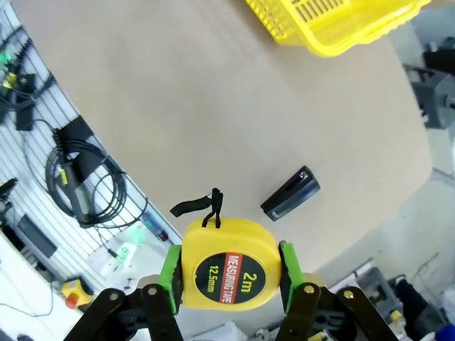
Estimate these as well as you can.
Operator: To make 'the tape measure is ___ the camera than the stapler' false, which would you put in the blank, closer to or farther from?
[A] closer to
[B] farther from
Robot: B
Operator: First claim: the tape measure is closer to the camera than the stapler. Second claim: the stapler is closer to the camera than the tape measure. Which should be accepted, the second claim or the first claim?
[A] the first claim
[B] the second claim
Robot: A
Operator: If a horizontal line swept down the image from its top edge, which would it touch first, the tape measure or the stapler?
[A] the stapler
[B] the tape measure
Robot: A
